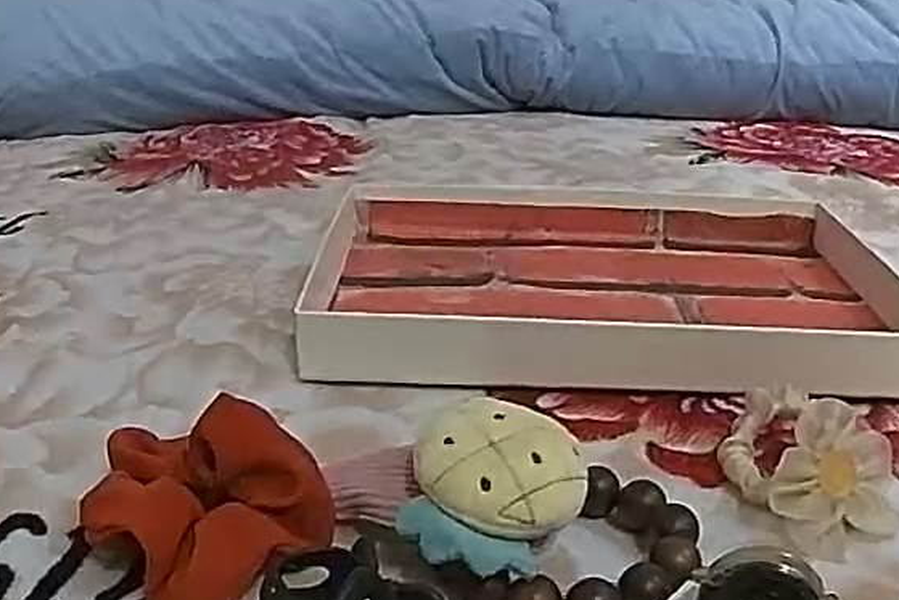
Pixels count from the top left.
Operator: If a printed copy of the photo were rotated by 180 degrees once, where would the orange scrunchie be, left or right?
Robot: right
Operator: Taking horizontal pixel position as a number rising toward the right, does the orange scrunchie score higher than the pale yellow round plush charm?
Robot: no
